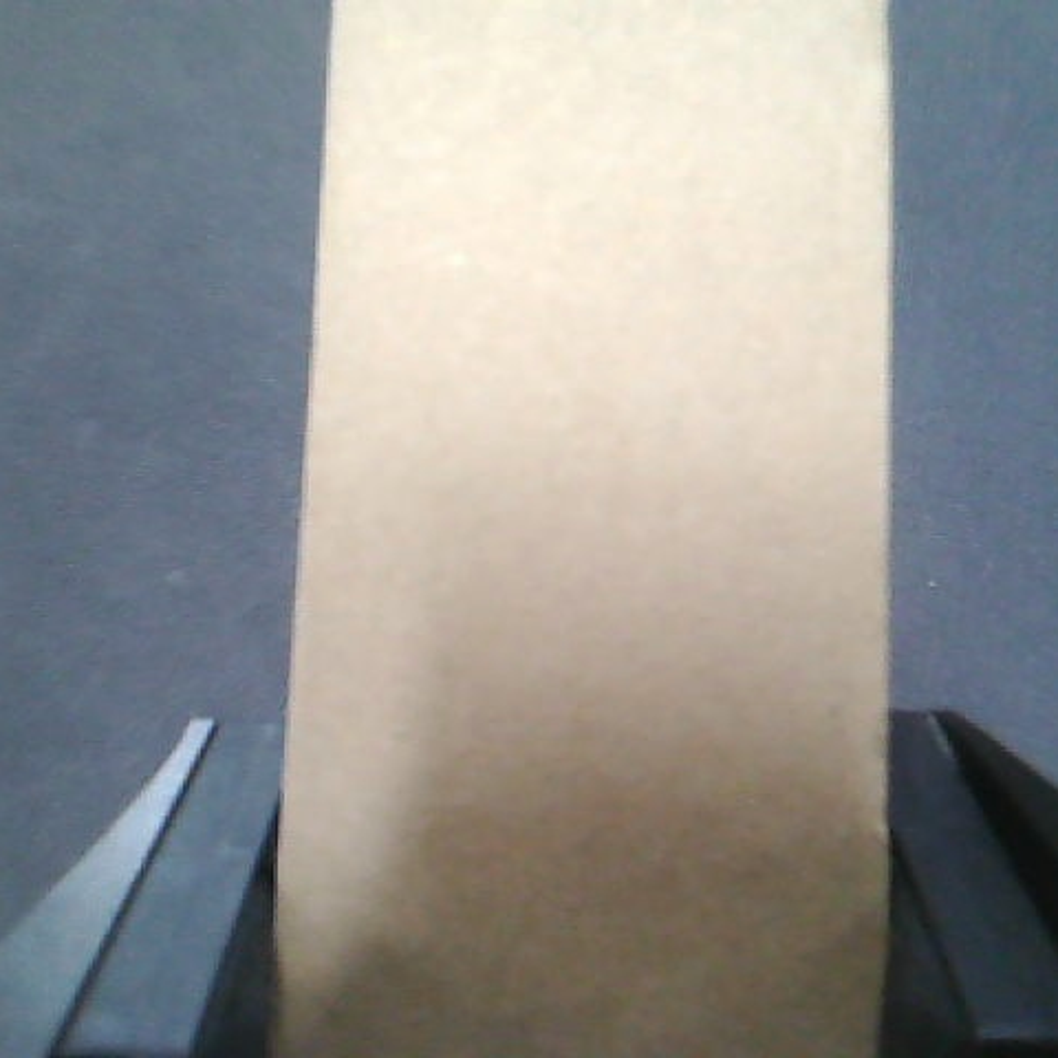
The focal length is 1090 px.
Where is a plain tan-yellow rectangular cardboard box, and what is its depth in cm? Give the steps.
Pixel: (583, 832)
Edge pixels: (304, 527), (884, 530)
Span in pixels = sqrt((884 - 304)^2 + (530 - 527)^2) = 580 px
True span: about 4.6 cm
Distance from the camera = focal length * true span / span in pixels = 1090 * 4.6 / 580 = 8.6 cm
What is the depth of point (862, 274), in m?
0.088
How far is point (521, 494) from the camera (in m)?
0.086
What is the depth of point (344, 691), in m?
0.086
